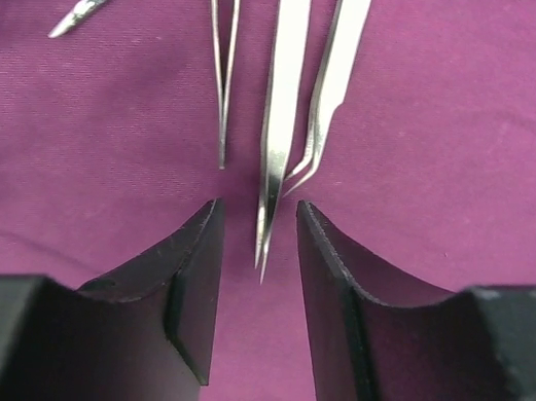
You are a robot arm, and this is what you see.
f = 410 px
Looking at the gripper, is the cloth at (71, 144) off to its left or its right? left
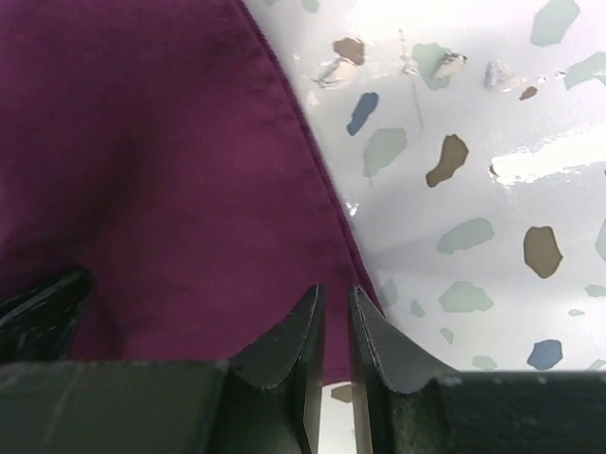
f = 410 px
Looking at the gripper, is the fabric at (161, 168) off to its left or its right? left
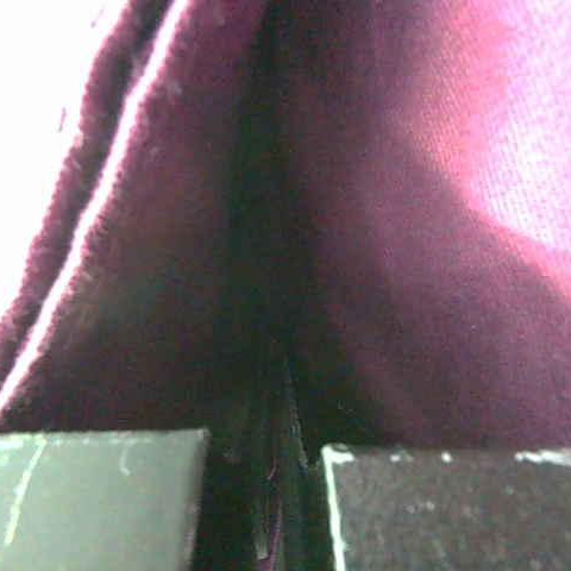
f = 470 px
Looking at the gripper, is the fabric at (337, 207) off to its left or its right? right
